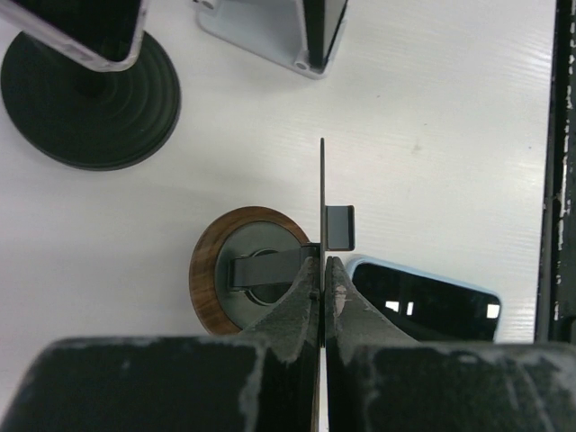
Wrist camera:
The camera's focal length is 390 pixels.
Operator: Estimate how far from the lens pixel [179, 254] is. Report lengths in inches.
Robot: approximately 11.8 inches
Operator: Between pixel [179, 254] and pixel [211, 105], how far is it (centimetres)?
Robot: approximately 11.7 centimetres
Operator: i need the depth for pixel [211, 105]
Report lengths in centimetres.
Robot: approximately 30.9 centimetres
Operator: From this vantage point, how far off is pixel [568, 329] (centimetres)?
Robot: approximately 34.9 centimetres
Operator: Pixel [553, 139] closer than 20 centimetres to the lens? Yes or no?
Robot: no
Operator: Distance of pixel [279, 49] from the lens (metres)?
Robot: approximately 0.320 metres
